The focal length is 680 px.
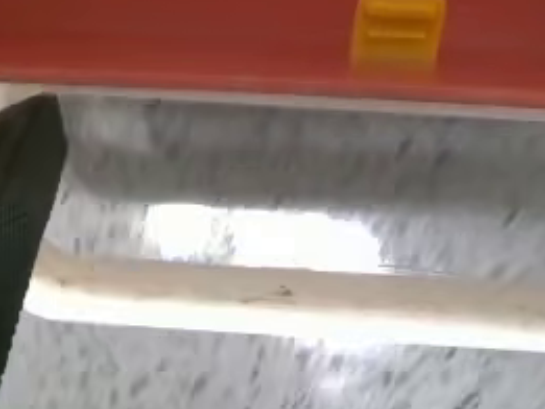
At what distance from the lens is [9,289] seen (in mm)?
99

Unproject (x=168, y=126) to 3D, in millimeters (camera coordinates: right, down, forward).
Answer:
(-25, -19, 164)

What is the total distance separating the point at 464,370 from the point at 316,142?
7.5 cm

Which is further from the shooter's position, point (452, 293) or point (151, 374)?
point (151, 374)

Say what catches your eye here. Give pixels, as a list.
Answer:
- handle bar (303, 291)

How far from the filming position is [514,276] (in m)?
0.177

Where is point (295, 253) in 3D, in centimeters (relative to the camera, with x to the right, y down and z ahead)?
(0.6, 1.2, 17.5)

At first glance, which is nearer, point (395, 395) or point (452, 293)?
point (452, 293)

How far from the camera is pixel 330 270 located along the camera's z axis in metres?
0.176

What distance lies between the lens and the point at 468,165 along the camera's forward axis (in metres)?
0.167

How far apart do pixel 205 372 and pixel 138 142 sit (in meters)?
0.066

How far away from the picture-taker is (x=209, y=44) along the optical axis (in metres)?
0.148

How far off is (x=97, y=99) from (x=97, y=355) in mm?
70

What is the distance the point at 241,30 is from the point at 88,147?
4.8cm

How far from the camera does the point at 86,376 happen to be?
0.188m

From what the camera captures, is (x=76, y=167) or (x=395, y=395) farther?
(x=395, y=395)

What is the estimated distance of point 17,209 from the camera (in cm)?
10.2

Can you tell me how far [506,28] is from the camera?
0.156 m
